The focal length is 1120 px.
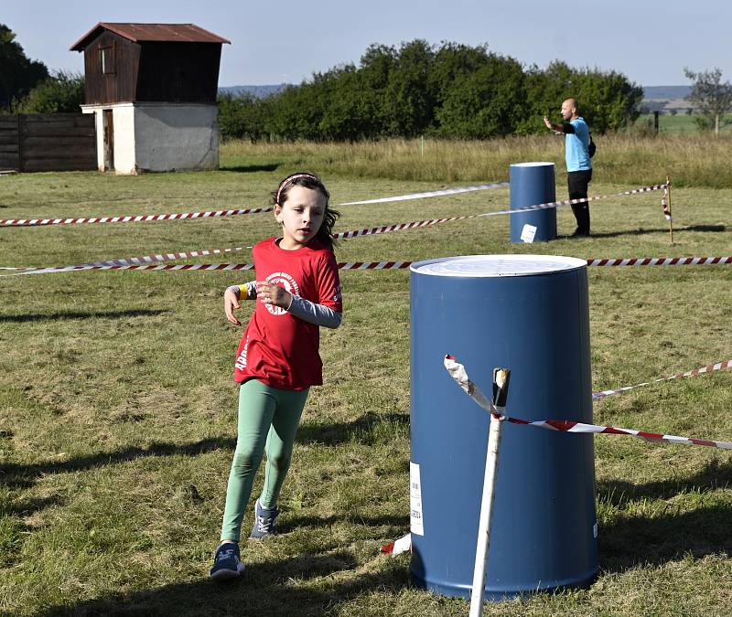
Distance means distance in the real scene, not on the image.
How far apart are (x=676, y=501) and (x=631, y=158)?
24.5 m

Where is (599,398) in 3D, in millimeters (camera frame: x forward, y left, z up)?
(7086, -1484, -575)

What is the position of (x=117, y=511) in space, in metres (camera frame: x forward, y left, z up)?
(5.10, 1.13, -0.93)

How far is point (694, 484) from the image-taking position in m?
5.38

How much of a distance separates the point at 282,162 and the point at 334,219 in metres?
35.7

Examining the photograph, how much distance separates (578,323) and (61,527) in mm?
2458

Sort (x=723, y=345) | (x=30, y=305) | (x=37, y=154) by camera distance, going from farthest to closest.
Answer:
(x=37, y=154)
(x=30, y=305)
(x=723, y=345)

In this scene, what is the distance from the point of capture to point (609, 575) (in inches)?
165

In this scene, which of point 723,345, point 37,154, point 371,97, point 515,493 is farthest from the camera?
point 371,97

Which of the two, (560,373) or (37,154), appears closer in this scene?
(560,373)

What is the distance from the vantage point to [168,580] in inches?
170

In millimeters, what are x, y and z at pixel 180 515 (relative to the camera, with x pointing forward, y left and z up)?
(5035, 836, -937)

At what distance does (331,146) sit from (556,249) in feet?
90.0

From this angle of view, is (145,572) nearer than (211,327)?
Yes

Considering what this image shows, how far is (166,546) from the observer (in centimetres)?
468

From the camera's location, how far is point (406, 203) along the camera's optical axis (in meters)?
23.3

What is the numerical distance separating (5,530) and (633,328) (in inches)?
230

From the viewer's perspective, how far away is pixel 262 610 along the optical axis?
13.3ft

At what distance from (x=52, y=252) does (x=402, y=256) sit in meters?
4.80

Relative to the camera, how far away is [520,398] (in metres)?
3.79

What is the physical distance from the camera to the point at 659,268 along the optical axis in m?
12.7

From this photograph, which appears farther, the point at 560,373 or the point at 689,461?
the point at 689,461

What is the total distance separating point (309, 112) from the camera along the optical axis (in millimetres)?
58594
